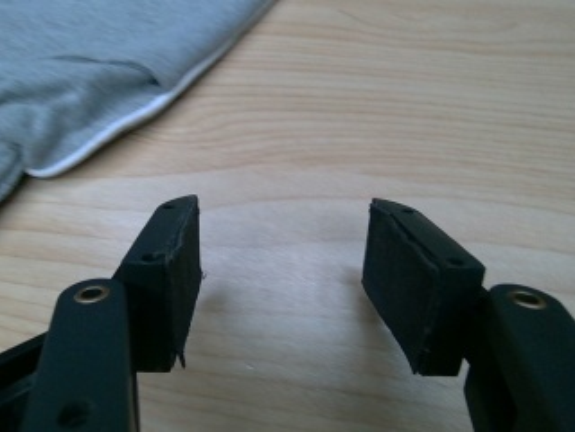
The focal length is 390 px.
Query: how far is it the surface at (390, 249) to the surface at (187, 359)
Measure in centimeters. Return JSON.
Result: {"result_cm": 6.1}
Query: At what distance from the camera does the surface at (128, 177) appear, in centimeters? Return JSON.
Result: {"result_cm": 13.5}
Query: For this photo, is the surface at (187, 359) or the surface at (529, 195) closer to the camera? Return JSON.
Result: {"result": "surface at (187, 359)"}
